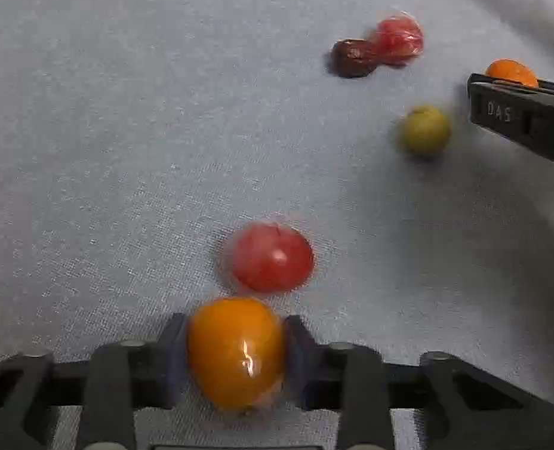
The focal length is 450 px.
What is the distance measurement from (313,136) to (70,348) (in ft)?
0.471

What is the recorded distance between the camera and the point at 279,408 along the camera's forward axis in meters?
0.149

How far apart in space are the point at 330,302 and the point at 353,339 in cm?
1.7

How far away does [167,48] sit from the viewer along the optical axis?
0.229 meters

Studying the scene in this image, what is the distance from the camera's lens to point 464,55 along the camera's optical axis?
0.253 meters

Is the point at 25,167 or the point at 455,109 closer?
the point at 25,167

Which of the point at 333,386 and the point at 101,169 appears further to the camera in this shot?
the point at 101,169

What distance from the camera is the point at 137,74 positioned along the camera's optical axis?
0.715 ft

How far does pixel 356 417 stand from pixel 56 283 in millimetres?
136

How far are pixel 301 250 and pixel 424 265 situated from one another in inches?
2.35

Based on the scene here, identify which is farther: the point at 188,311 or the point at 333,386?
the point at 188,311

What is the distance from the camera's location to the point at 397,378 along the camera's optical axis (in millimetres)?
95

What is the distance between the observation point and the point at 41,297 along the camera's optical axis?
0.158m

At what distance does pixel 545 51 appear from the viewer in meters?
0.265

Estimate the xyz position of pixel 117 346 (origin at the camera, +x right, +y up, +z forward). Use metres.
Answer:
(-0.037, -0.029, 0.097)

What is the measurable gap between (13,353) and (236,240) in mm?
102

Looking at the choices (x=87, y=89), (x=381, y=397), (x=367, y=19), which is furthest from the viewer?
(x=367, y=19)

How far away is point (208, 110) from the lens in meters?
0.211

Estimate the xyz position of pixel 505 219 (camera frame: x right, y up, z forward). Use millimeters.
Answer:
(113, 2, 199)

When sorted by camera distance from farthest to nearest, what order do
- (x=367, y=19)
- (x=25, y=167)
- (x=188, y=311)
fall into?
1. (x=367, y=19)
2. (x=25, y=167)
3. (x=188, y=311)

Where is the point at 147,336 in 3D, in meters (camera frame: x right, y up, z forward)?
(-0.048, -0.042, 0.157)

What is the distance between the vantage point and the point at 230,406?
0.411 feet

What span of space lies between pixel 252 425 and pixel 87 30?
233mm
